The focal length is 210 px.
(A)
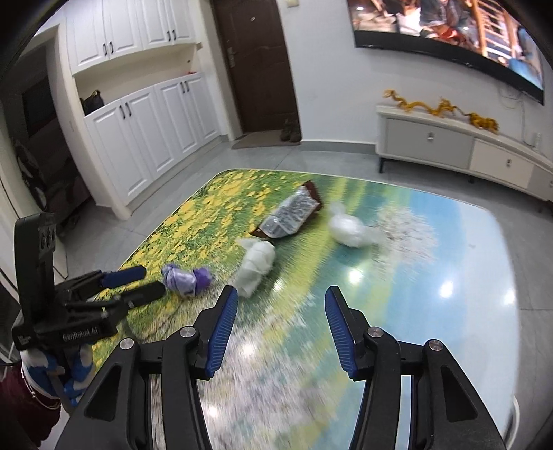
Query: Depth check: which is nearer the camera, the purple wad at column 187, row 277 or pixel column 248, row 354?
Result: pixel column 248, row 354
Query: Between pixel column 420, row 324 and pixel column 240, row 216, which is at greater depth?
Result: pixel column 240, row 216
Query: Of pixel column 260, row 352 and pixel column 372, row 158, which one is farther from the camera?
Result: pixel column 372, row 158
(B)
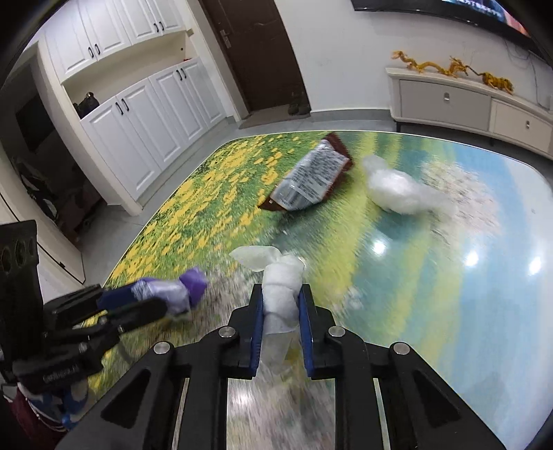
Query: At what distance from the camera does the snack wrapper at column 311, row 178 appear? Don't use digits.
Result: nineteen centimetres
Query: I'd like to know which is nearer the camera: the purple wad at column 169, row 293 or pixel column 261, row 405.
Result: pixel column 261, row 405
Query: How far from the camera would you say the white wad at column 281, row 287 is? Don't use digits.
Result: eleven centimetres
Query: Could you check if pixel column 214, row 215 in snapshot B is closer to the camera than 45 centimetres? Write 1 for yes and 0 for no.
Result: 1
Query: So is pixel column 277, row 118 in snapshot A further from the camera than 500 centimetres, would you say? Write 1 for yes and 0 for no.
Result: 0
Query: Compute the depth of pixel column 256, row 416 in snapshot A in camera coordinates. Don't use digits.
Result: thirteen centimetres
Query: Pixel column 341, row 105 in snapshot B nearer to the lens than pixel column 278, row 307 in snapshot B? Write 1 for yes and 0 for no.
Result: 0
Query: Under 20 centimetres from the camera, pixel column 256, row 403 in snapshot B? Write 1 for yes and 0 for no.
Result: 1
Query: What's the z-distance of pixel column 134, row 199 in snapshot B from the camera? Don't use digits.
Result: one hundred forty-two centimetres
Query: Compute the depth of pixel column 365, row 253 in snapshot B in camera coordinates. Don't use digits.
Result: fifteen centimetres
